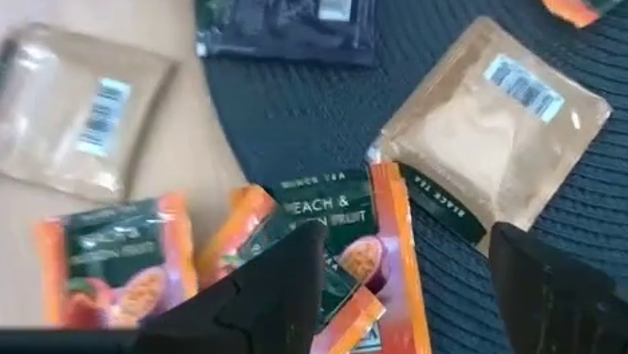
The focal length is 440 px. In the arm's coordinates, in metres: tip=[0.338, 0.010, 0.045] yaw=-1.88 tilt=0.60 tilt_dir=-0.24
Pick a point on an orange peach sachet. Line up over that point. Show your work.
Orange peach sachet: at (343, 238)
Going straight down, the gripper lands at: (406, 259)
Error right in the picture: about -0.022 m
Error up in the picture: about 0.008 m
Picture right, in the arm's axes = (cos(yaw), sin(yaw)) = (cos(-1.88), sin(-1.88)) = (-0.304, -0.953)
Picture up, in the arm's axes = (-sin(yaw), cos(yaw)) = (0.953, -0.304)
Move = error right * picture right + error up * picture up = -0.022 * (-0.304, -0.953) + 0.008 * (0.953, -0.304) = (0.014, 0.019) m
New position = tip + move = (0.338, 0.010) + (0.014, 0.019) = (0.352, 0.029) m
Length of the move = sqrt(0.014^2 + 0.019^2) = 0.024 m
Lined up before the move (within 0.02 m)? 0.024 >= 0.02, so no
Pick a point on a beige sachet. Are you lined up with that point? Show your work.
Beige sachet: at (498, 137)
Going straight down, the gripper lands at: (406, 259)
Error right in the picture: about 0.036 m
Error up in the picture: about 0.045 m
Picture right, in the arm's axes = (cos(yaw), sin(yaw)) = (cos(-1.88), sin(-1.88)) = (-0.304, -0.953)
Picture up, in the arm's axes = (-sin(yaw), cos(yaw)) = (0.953, -0.304)
Move = error right * picture right + error up * picture up = 0.036 * (-0.304, -0.953) + 0.045 * (0.953, -0.304) = (0.032, -0.048) m
New position = tip + move = (0.338, 0.010) + (0.032, -0.048) = (0.370, -0.038) m
Length of the move = sqrt(0.032^2 + (-0.048)^2) = 0.058 m
Lined up (within 0.02 m)? 0.058 >= 0.02, so no
